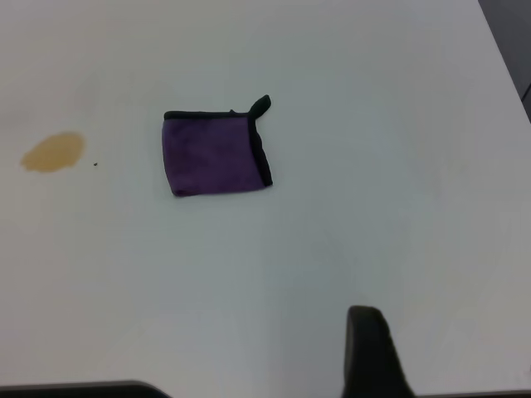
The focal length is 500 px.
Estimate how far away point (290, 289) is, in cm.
50.1
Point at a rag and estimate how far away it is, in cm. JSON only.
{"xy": [214, 157], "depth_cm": 57.8}
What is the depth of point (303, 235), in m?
0.53
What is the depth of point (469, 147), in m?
0.59
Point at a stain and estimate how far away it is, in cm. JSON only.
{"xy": [54, 151], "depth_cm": 59.4}
